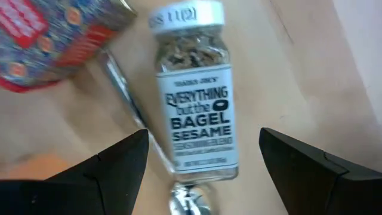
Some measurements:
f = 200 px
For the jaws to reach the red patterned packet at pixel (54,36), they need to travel 8.1 cm left, 5.5 cm up and 1.1 cm forward.
